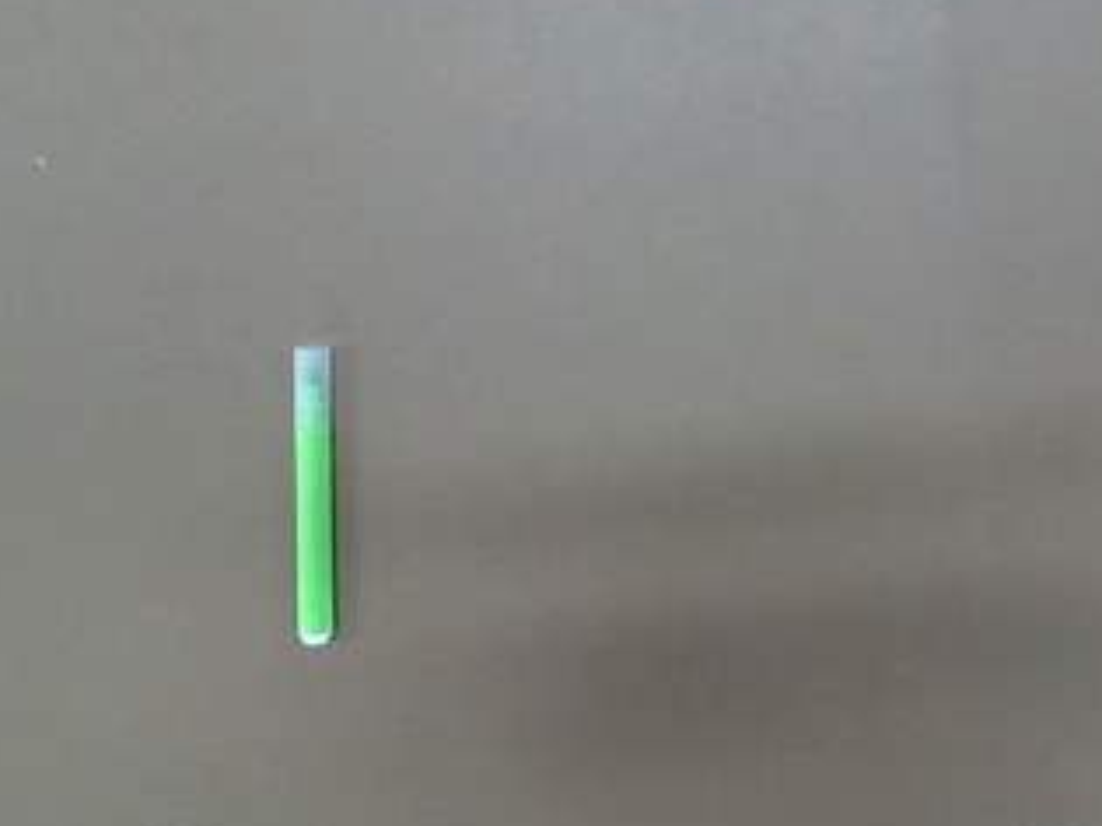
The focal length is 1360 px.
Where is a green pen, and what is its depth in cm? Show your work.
Location: (313, 495)
Edge pixels: (314, 348), (314, 645)
Size in the image = 645 − 348 = 297 px
Real size ≈ 13.3 cm
Depth = focal length × real size / size in the image = 1360 × 13.3 / 297 = 60.9 cm
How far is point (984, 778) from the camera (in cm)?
59.6
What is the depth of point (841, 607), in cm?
58.9
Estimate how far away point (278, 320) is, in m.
0.585
